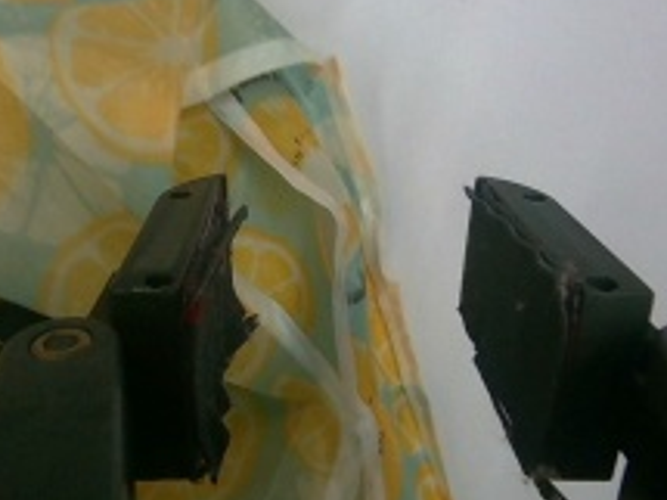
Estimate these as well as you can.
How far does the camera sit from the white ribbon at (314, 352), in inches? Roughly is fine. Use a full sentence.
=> The white ribbon at (314, 352) sits 6 inches from the camera.
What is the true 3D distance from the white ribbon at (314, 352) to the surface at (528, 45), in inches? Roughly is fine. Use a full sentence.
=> The 3D distance between the white ribbon at (314, 352) and the surface at (528, 45) comes to 4 inches.
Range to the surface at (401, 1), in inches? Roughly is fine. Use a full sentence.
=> Judging by eye, the surface at (401, 1) is 8 inches from the camera.
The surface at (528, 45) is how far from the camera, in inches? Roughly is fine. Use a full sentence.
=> In camera coordinates, the surface at (528, 45) has a depth of 8 inches.
